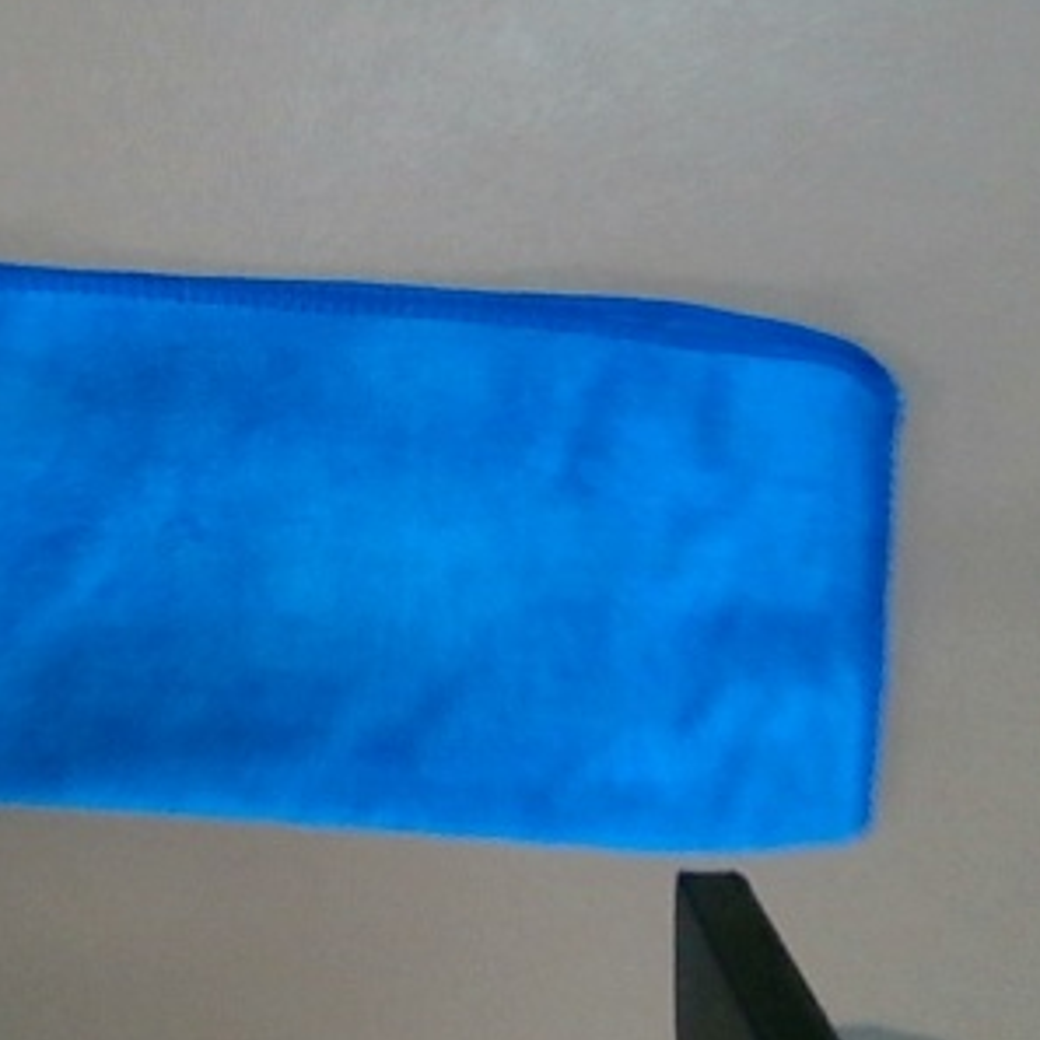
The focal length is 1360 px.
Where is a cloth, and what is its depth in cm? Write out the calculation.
Pixel: (292, 551)
Opposite edges: (286, 820), (332, 286)
Size in the image = √((332 - 286)² + (820 - 286)²) = 536 px
Physical size ≈ 14.7 cm
Distance from the camera = focal length × physical size / size in the image = 1360 × 14.7 / 536 = 37.3 cm
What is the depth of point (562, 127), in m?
0.350
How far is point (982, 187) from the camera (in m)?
0.351
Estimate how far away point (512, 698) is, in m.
0.369
